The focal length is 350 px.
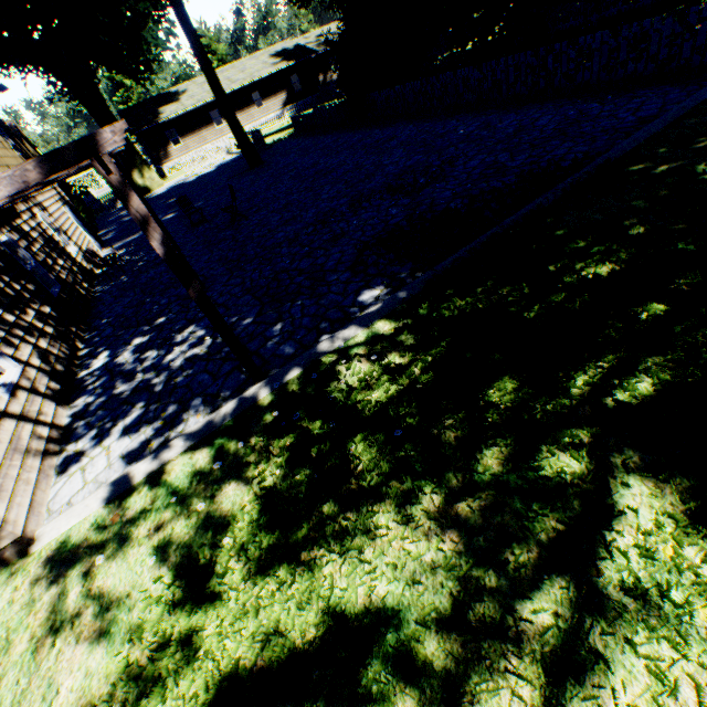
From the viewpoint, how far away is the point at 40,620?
341 cm

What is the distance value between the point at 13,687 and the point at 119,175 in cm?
459

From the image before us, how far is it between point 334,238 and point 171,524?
21.5ft

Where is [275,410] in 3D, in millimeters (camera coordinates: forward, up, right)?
(4508, -725, -993)

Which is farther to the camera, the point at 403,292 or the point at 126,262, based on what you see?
the point at 126,262

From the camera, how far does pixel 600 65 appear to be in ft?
31.0

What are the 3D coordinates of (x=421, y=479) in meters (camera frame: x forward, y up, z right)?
(3.17, -1.13, 0.61)

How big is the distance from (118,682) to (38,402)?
15.7 feet

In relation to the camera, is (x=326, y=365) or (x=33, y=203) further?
(x=33, y=203)

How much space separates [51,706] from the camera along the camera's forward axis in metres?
2.81

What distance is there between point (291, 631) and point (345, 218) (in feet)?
27.8

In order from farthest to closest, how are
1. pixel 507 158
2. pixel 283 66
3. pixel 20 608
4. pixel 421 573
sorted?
pixel 283 66
pixel 507 158
pixel 20 608
pixel 421 573

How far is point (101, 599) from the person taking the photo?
3359 millimetres

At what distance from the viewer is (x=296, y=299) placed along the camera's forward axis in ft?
21.6

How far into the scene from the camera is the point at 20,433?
4980mm

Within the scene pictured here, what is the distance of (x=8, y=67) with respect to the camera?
21.4 m

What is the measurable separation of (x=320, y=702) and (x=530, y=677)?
1.31 metres

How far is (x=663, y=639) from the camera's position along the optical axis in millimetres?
1985

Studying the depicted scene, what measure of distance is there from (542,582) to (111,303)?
39.5ft

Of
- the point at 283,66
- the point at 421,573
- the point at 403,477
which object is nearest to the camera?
the point at 421,573

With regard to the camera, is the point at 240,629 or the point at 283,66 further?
the point at 283,66

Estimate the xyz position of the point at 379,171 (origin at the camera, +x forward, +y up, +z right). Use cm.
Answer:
(1119, 575, 82)

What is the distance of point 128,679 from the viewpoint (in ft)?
8.98
